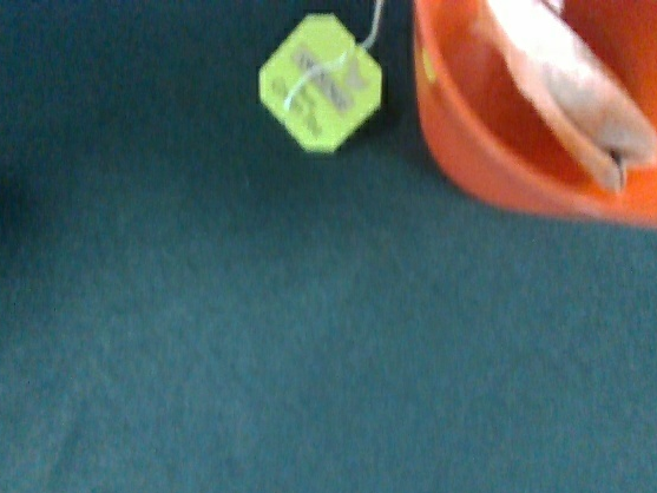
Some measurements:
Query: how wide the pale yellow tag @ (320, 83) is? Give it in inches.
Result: 1.1
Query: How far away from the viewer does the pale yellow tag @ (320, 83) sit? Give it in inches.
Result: 7.3
